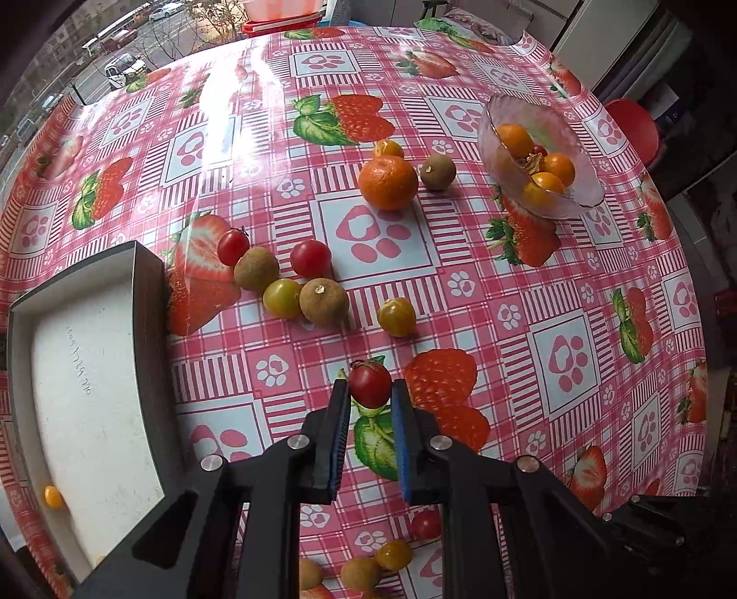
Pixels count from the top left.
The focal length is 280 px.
* **depth reading for the spot at pixel x=158, y=441:** 110 mm
* **the spot at pixel x=530, y=201 vs the spot at pixel x=421, y=460 nearer:** The spot at pixel x=421, y=460
* **camera range to the spot at pixel x=468, y=515:** 51 mm
* **the spot at pixel x=468, y=515 to the spot at pixel x=158, y=441 dist:** 151 mm
* **the spot at pixel x=342, y=261 distance from lens:** 174 mm
* **distance from camera to the spot at pixel x=221, y=329:** 156 mm
